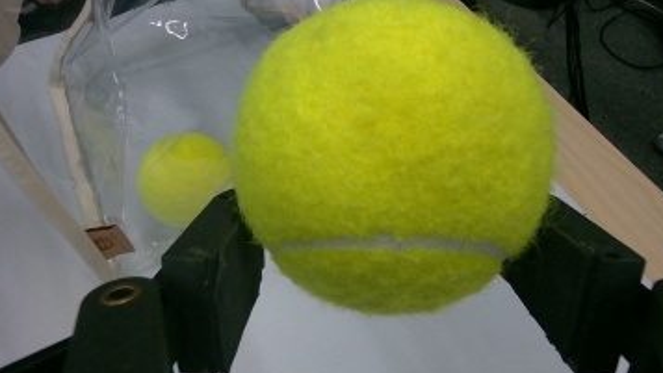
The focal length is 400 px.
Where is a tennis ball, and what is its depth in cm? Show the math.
Position in the image: (182, 167)
Opposite edges: (147, 208), (214, 141)
Size in pixels = √((214 − 147)² + (208 − 141)²) = 95 px
Actual size ≈ 6.1 cm
Distance = focal length × actual size ÷ size in pixels = 400 × 6.1 ÷ 95 = 25.7 cm
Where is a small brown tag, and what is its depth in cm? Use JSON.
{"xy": [110, 240], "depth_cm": 25.1}
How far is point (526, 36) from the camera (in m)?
1.382
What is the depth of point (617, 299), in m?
0.070
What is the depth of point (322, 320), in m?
0.275
